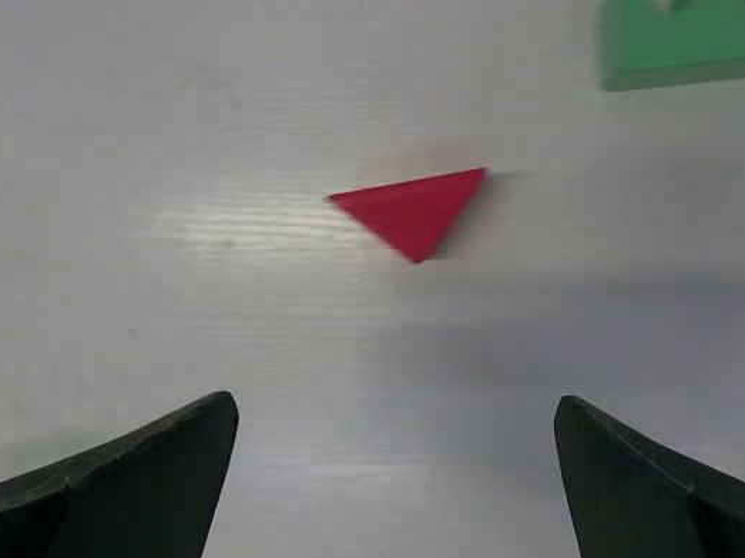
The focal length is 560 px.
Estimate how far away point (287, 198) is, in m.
0.234
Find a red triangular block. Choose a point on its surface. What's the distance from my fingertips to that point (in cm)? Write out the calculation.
Where the fingertips would meet: at (392, 408), depth ≈ 14.9 cm
Red triangular block: at (413, 209), depth ≈ 20.1 cm
Ahead = object depth - fingertip depth = 20.1 - 14.9 = 5.2 cm
Right of the fingertips ≈ 0.6 cm
Down from the fingertips ≈ -6.4 cm
Distance = √(ahead² + right² + down²) = √(5.2² + 0.6² + (-6.4)²) = 8.3 cm
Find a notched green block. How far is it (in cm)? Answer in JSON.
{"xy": [705, 34], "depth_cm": 17.8}
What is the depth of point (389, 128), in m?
0.223
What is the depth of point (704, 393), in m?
0.227
